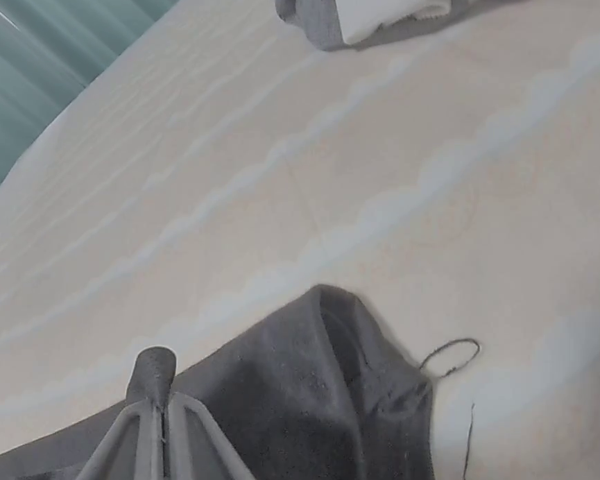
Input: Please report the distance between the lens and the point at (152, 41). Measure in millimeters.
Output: About 706 mm
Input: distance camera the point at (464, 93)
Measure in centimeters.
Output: About 16.2 cm
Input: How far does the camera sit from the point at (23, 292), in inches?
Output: About 11.7 in
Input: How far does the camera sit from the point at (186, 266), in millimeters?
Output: About 194 mm
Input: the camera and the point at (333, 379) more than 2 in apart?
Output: Yes
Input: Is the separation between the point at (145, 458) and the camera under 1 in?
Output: No
